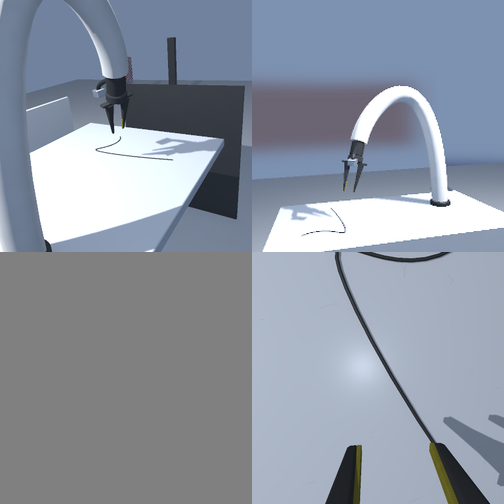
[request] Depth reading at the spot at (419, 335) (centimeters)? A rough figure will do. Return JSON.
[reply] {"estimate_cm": 23}
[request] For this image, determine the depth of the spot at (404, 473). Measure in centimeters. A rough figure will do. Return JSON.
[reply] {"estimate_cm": 23}
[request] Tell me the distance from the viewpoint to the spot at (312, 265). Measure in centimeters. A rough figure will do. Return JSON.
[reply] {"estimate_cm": 21}
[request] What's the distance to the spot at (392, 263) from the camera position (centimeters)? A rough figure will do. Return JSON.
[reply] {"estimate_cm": 22}
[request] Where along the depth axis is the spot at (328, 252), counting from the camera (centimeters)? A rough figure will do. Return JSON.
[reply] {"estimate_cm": 21}
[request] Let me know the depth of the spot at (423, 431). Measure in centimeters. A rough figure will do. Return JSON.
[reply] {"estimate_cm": 23}
